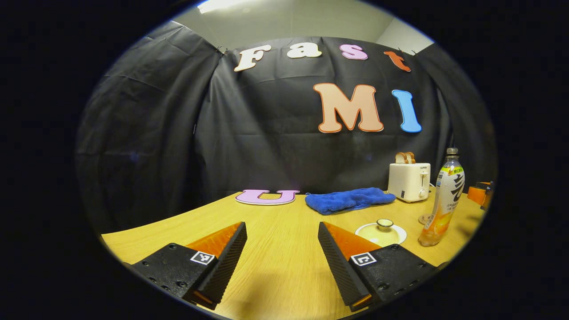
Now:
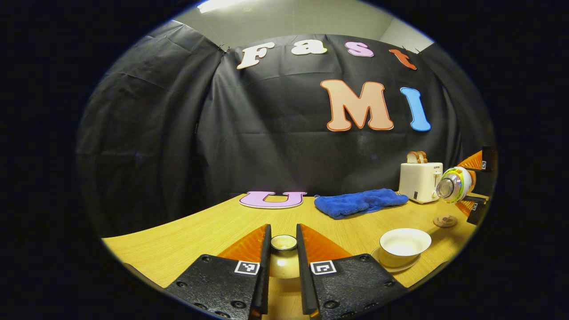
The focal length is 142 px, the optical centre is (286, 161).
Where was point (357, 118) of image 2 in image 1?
[347, 120]
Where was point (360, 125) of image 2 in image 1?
[350, 127]
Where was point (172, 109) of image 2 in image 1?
[172, 110]
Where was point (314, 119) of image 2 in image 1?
[307, 121]
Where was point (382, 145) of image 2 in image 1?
[371, 146]
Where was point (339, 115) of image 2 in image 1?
[330, 118]
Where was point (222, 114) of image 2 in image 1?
[219, 115]
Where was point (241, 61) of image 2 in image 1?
[238, 63]
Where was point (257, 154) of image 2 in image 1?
[252, 154]
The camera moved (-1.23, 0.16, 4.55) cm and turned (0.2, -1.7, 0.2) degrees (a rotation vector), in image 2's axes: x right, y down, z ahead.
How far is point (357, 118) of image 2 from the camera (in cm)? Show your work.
Match in image 1: (347, 120)
Lens distortion: too large to triangulate
Depth by eye ≈ 65.9 cm
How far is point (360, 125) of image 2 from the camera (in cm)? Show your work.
Match in image 1: (350, 127)
Lens distortion: too large to triangulate
Depth by eye ≈ 66.1 cm
